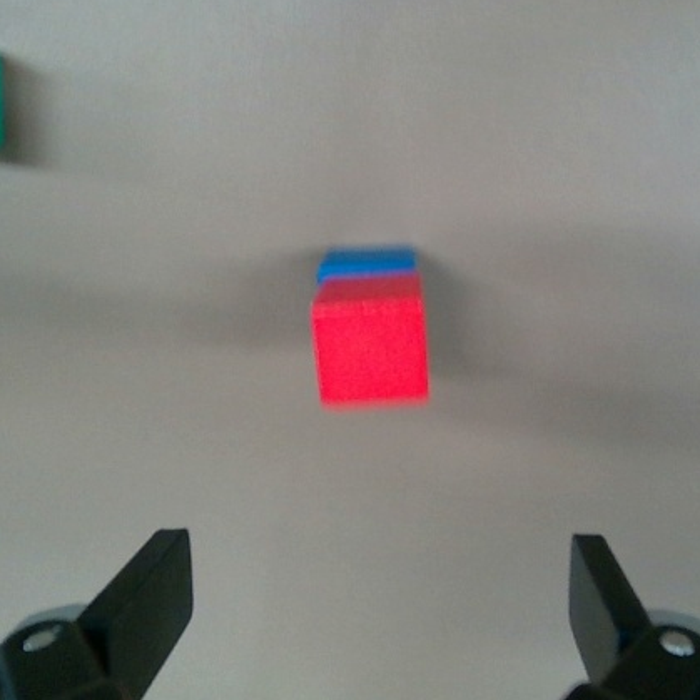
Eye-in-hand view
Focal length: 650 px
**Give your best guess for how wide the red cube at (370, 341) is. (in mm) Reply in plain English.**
Around 49 millimetres across.

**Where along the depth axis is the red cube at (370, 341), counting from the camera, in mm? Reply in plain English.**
Roughly 286 millimetres from the viewpoint.

